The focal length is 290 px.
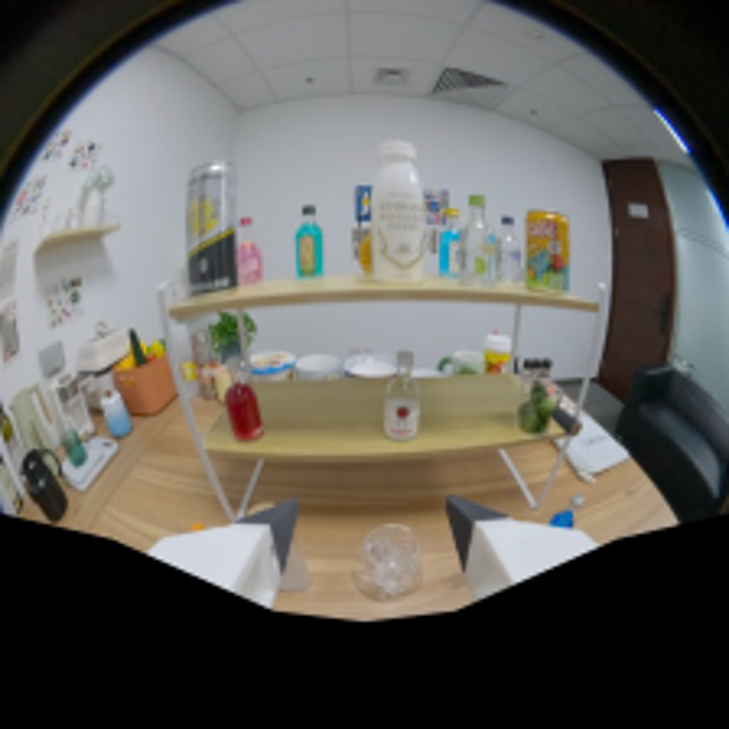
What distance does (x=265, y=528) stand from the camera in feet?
0.287

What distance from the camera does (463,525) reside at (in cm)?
10.0

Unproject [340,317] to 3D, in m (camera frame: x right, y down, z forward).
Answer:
(-0.184, -0.368, 2.100)

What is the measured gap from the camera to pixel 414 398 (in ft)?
0.972

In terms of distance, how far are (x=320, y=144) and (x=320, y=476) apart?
2187 millimetres

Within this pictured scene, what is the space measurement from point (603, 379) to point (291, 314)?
10.633ft

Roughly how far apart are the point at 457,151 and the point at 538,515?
234.0 centimetres

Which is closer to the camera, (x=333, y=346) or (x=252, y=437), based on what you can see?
(x=252, y=437)

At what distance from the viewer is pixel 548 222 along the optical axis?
0.724 feet

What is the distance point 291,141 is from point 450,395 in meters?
2.221

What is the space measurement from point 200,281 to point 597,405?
296.6 centimetres

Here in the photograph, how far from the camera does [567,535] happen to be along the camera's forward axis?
0.200 ft

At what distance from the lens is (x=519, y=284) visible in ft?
1.043

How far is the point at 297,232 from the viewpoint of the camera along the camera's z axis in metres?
0.330

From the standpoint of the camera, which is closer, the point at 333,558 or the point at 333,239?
the point at 333,558

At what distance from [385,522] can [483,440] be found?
0.195m

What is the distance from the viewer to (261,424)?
12.78 inches

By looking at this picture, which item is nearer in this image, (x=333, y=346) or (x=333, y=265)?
(x=333, y=265)

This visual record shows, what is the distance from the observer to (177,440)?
1.791 feet

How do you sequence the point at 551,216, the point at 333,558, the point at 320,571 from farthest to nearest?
the point at 333,558 → the point at 320,571 → the point at 551,216

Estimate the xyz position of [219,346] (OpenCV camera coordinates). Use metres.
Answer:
(-0.769, -0.106, 1.371)

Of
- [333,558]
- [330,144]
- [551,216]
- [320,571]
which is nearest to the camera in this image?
[551,216]

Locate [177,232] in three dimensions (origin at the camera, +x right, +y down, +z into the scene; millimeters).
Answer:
(-1006, -720, 1149)
